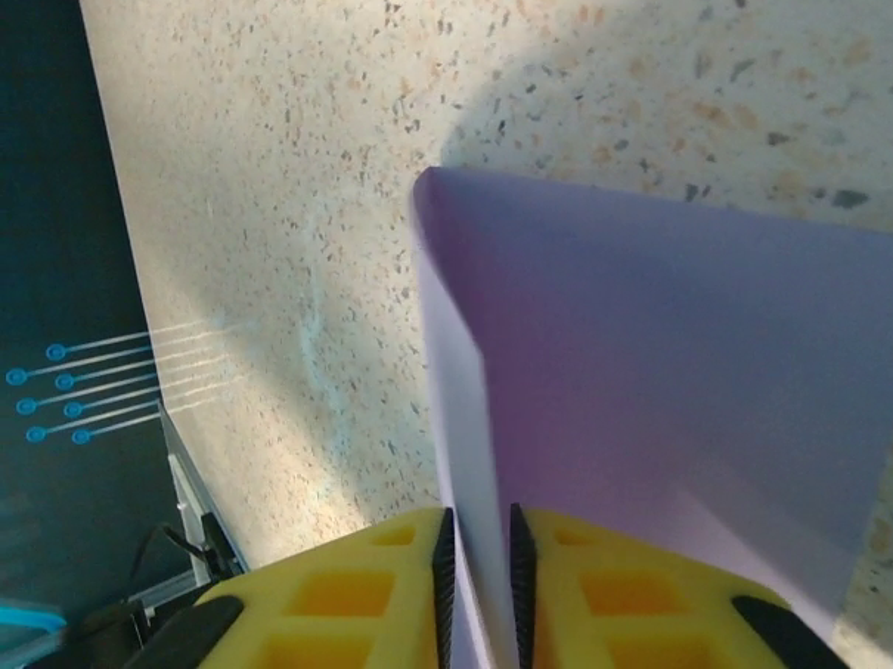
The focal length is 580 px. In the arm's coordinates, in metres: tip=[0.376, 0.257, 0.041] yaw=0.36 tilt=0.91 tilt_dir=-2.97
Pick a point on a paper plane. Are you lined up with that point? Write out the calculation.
Paper plane: pixel (664, 372)
Spot straight below the gripper: (605, 470)
Error right in the picture ≈ 0.011 m
Error up in the picture ≈ 0.024 m
Picture right, in the arm's axes = (cos(yaw), sin(yaw)) = (cos(0.36), sin(0.36)) = (0.936, 0.352)
Picture up, in the arm's axes = (-sin(yaw), cos(yaw)) = (-0.352, 0.936)
Move = error right * picture right + error up * picture up = 0.011 * (0.936, 0.352) + 0.024 * (-0.352, 0.936) = (0.002, 0.026) m
Goal = tip + move = (0.376, 0.257) + (0.002, 0.026) = (0.378, 0.283) m
Length of the move = sqrt(0.002^2 + 0.026^2) = 0.026 m
Lined up (within 0.02 m)? 0.026 >= 0.02, so no
